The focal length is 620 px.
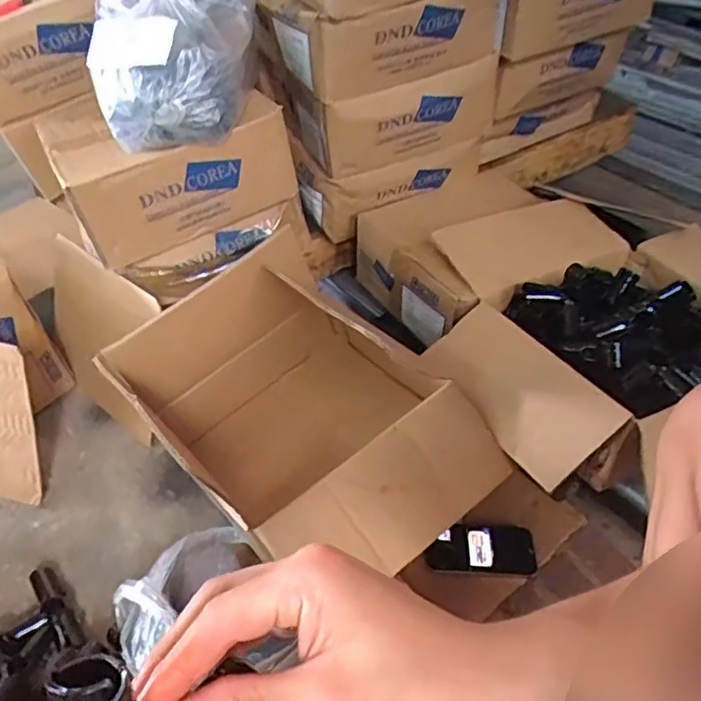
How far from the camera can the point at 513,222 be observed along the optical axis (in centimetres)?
97.7

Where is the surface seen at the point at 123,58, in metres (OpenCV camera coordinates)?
(-0.297, -0.381, 0.805)

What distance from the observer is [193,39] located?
0.809 m

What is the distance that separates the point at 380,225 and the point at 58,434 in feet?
2.119

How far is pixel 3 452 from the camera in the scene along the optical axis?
92.8cm

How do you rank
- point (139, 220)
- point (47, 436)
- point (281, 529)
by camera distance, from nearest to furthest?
point (281, 529) → point (139, 220) → point (47, 436)

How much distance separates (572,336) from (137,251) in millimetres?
640

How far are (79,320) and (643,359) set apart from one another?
905mm

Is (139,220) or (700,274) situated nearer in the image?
(139,220)

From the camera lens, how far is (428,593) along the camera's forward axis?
0.801 meters

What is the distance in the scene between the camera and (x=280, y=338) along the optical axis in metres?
0.985

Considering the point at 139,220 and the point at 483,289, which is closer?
the point at 139,220

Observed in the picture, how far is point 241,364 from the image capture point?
1011mm

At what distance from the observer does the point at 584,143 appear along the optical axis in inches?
50.87

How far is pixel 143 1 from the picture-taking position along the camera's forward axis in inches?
34.27

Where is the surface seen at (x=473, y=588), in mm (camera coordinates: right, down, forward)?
(161, 311, 805)

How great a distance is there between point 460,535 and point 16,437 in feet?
2.168

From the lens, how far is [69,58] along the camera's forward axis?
3.309 feet

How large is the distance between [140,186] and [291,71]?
349 millimetres

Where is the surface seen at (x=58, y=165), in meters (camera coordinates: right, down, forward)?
(-0.420, -0.267, 0.887)

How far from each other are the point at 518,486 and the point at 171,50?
76.1 centimetres

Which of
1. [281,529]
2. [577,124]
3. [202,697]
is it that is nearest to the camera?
[202,697]

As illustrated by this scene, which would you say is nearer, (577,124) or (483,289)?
(483,289)
